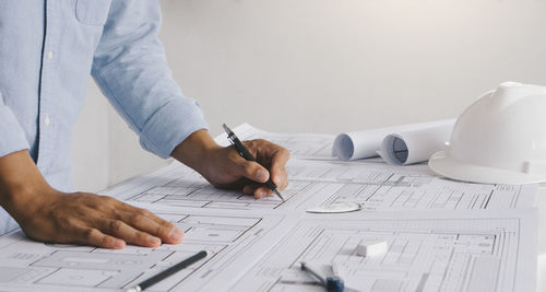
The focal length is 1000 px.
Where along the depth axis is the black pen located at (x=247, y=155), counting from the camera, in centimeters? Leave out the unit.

148.6

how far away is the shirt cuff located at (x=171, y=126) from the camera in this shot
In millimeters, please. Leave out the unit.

1584

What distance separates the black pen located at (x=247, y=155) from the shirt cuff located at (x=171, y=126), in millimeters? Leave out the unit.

163

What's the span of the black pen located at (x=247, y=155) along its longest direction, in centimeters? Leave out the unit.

14.5

